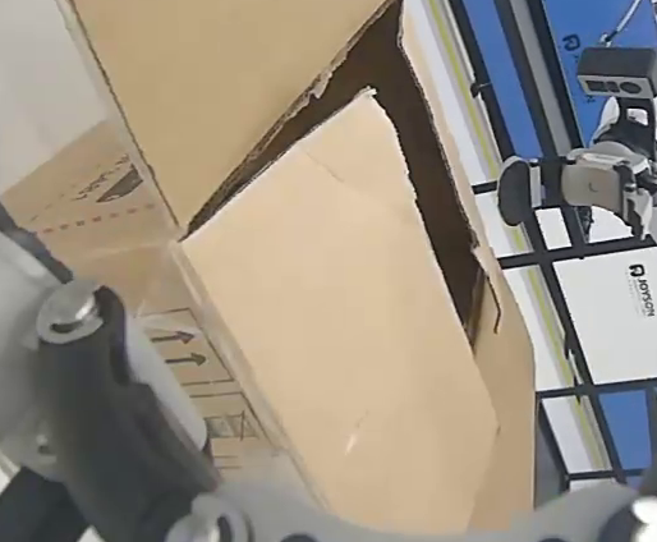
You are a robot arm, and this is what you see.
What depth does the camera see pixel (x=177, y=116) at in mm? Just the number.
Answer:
192
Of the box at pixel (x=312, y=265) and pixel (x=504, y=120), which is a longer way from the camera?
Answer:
pixel (x=504, y=120)
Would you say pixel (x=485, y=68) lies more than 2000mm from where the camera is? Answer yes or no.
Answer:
yes
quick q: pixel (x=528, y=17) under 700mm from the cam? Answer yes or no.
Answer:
no
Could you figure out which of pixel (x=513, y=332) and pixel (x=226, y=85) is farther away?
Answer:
pixel (x=513, y=332)
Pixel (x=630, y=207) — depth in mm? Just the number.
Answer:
478
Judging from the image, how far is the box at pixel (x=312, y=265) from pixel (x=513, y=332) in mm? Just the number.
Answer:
316
